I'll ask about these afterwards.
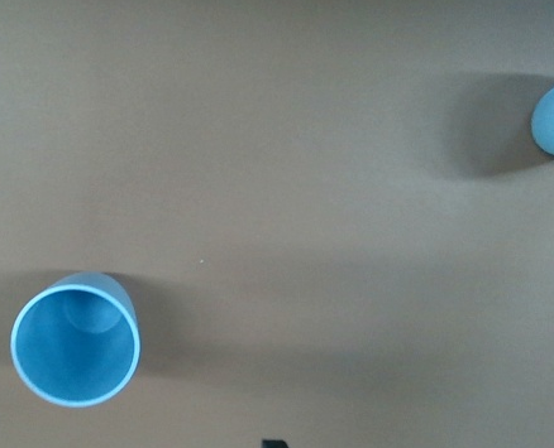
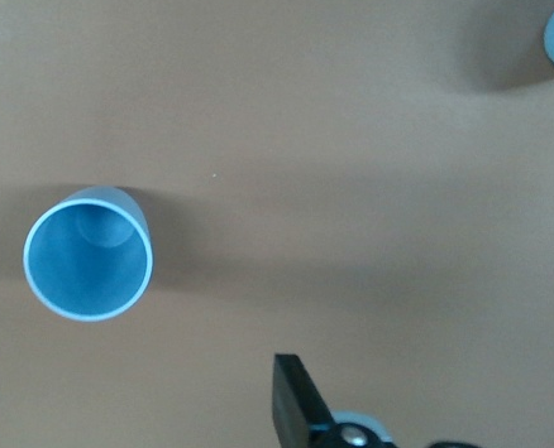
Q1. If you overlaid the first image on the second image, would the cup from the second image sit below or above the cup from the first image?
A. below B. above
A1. B

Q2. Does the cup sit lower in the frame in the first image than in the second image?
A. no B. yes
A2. B

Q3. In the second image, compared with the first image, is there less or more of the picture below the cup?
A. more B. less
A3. A

